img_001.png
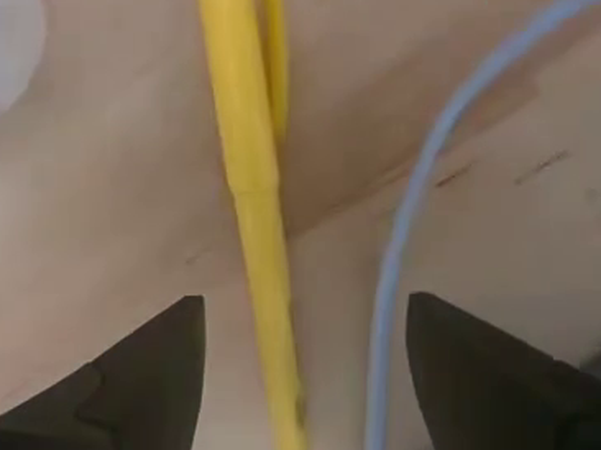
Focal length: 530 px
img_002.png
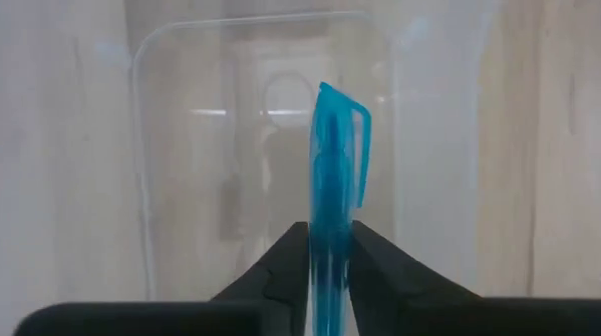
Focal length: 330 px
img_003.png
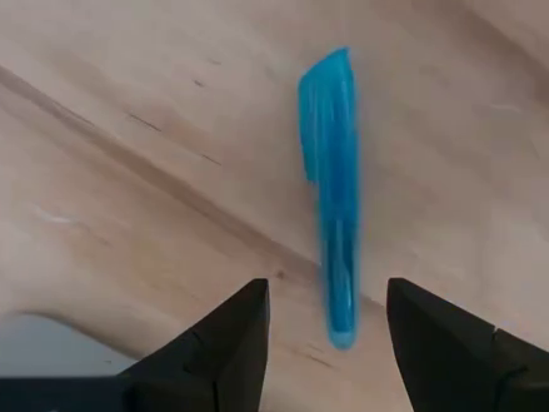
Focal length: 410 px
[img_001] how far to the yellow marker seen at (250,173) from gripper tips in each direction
Estimate: 1.2cm to the left, 2.5cm up and 1.9cm forward.
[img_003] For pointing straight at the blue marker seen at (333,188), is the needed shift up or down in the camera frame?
It's up.
